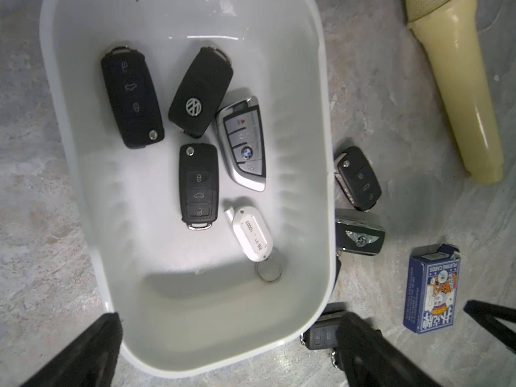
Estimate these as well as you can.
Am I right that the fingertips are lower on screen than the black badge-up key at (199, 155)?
Yes.

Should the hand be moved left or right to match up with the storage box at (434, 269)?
Right.

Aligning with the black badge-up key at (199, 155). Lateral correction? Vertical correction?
Left 2.3 cm, up 3.3 cm.

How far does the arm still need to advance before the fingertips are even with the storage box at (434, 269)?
Around 14.0 cm.

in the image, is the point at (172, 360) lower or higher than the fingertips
Lower.

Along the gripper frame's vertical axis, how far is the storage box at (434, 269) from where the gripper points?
Down 10.8 cm.

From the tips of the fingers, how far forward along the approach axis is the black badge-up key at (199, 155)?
Around 11.6 cm.

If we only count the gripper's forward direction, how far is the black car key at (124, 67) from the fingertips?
Around 12.2 cm.

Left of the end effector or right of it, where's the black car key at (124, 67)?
Left.

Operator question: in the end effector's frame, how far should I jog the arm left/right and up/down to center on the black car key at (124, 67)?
Left 7.5 cm, up 9.4 cm.

